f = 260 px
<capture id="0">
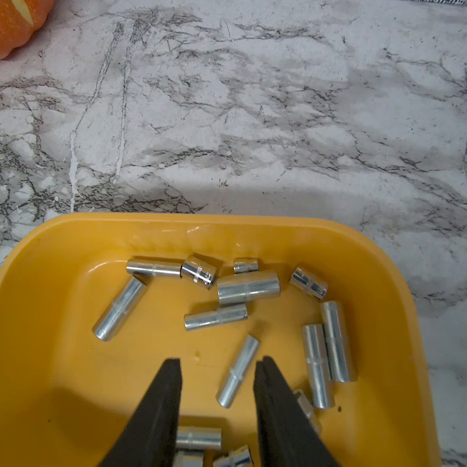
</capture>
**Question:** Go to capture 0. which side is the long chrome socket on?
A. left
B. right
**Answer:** A. left

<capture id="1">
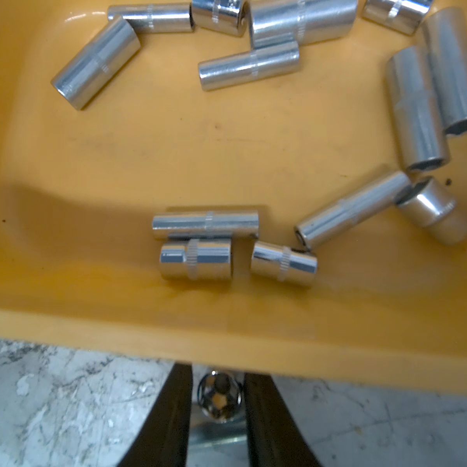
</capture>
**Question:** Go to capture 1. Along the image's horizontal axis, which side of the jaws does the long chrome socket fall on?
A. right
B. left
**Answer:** A. right

